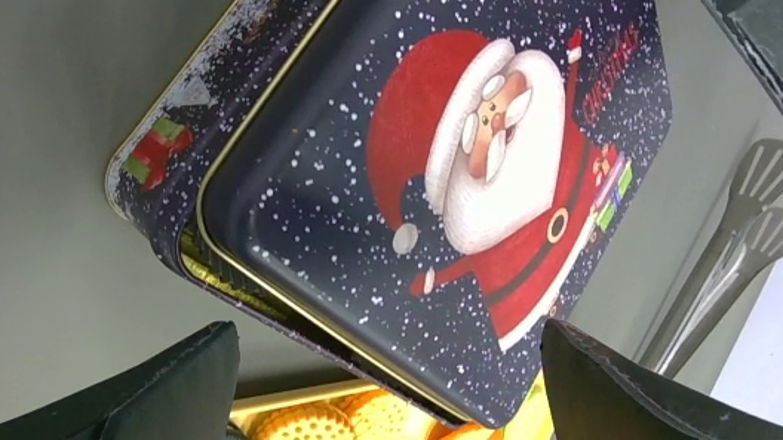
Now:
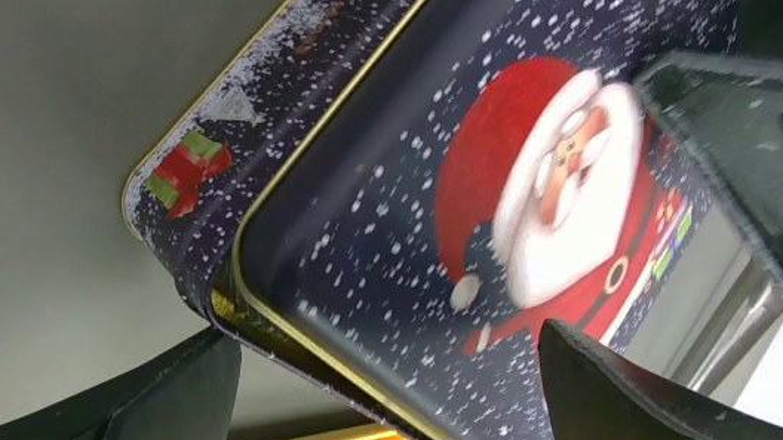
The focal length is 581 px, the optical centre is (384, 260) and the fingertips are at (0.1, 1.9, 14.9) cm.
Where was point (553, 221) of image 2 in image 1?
[485, 175]
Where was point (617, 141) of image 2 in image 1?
[540, 101]
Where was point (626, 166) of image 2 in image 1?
[554, 124]
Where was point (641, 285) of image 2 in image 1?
[586, 235]
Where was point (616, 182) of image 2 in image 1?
[545, 139]
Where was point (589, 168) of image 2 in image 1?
[514, 126]
